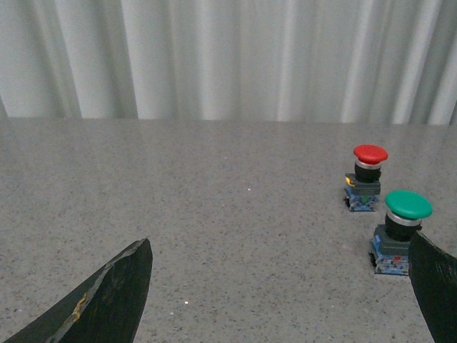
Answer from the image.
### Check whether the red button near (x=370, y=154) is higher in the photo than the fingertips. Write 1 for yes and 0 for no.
1

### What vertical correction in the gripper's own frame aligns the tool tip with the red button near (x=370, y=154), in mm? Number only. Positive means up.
-82

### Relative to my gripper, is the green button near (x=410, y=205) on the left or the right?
right

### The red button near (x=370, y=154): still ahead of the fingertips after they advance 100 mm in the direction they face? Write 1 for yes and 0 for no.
1

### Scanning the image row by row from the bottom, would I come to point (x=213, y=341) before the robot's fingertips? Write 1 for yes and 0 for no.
1

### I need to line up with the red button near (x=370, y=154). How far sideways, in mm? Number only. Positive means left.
-133

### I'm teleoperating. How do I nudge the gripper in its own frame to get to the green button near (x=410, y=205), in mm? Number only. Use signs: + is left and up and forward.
(-130, -79, 138)

